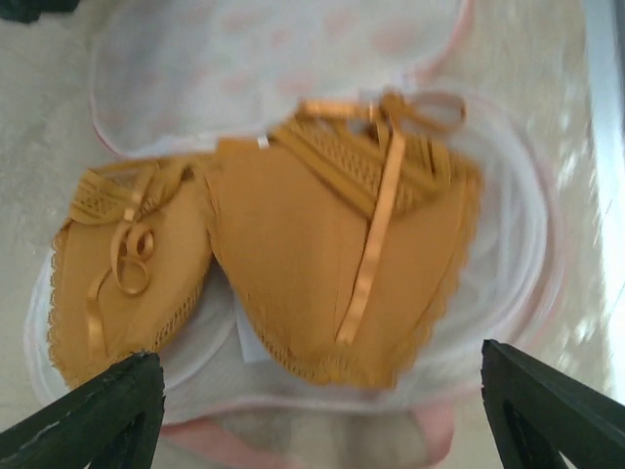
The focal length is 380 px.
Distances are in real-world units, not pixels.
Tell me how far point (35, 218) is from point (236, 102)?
20.3 centimetres

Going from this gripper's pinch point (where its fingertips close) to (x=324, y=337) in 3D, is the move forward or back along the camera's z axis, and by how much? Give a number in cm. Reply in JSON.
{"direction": "forward", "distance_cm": 7.3}

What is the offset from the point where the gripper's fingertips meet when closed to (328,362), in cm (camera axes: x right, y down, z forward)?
(0.5, 1.9, 6.4)

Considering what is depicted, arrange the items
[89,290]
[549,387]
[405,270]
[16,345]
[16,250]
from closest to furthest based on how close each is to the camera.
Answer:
[549,387]
[405,270]
[89,290]
[16,345]
[16,250]

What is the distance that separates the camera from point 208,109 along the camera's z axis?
0.959ft

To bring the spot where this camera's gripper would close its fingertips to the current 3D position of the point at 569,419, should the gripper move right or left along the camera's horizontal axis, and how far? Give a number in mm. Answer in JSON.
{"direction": "right", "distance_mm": 41}

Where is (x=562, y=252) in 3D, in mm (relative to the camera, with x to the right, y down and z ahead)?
(109, 7, 165)

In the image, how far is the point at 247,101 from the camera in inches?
11.06

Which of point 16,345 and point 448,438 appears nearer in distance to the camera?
point 448,438

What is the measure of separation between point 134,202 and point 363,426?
192mm

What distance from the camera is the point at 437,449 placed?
0.607 feet

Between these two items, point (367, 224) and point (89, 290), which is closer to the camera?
point (367, 224)

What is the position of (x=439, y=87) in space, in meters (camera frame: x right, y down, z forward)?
(0.076, -0.090, 0.230)

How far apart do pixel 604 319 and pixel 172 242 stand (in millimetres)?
229

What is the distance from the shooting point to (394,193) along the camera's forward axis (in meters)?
0.186

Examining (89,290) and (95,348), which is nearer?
(95,348)

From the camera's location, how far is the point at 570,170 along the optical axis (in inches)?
7.92

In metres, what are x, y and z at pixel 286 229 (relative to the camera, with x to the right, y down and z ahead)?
(-0.014, -0.003, 0.192)

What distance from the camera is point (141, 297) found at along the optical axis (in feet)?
0.744

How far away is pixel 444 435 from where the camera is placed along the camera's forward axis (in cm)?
18.6

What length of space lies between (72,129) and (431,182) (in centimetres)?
32.2

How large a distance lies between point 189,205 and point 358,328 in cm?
12.3

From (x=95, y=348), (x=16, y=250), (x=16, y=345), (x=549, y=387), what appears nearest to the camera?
(x=549, y=387)

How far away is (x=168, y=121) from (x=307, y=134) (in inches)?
5.97

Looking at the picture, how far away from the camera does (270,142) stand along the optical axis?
0.218 metres

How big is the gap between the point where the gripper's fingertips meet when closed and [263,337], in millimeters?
80

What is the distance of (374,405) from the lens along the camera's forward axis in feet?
0.631
